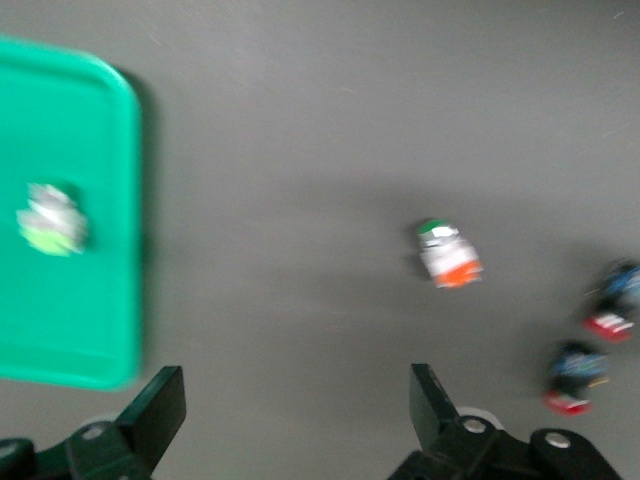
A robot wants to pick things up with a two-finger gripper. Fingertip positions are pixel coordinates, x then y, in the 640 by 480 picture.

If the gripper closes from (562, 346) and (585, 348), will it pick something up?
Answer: No

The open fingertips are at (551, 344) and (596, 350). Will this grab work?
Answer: Yes

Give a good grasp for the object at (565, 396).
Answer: [[531, 362], [603, 360]]

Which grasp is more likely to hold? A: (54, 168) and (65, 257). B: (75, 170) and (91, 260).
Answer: A

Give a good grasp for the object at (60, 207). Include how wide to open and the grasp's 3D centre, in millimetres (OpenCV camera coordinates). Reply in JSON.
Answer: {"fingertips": [[16, 216], [103, 217]], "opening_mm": 84, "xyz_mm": [-252, -26, 368]}

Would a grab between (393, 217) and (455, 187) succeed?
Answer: No

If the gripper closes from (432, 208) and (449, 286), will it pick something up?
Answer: Yes

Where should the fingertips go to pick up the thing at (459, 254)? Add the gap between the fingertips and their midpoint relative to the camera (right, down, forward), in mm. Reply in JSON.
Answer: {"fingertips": [[413, 261], [471, 236]], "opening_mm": 61, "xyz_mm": [118, 5, 383]}

